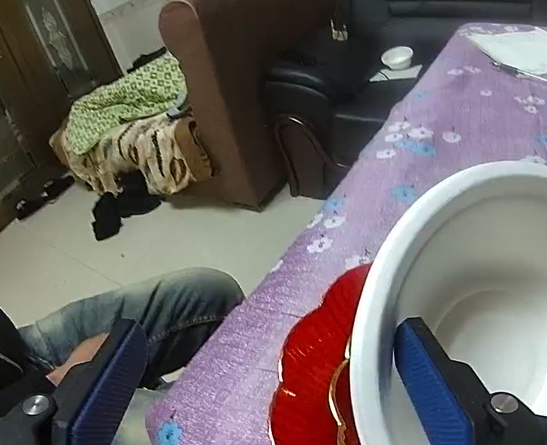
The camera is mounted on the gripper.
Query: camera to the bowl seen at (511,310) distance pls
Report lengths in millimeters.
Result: About 135 mm.
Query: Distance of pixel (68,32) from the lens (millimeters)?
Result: About 2559 mm.
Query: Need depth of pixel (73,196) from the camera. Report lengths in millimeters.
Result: About 2343 mm.
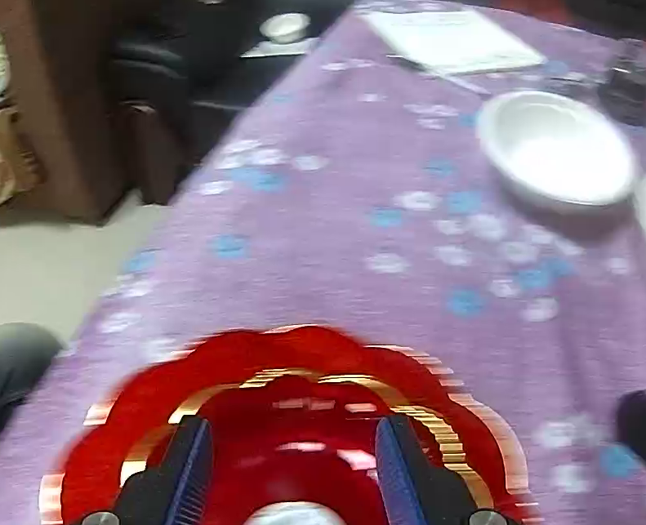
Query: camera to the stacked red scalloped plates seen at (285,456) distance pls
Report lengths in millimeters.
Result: About 225 mm.
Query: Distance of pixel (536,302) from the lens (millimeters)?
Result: About 309 mm.
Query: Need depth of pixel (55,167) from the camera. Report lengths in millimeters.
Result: About 1324 mm.
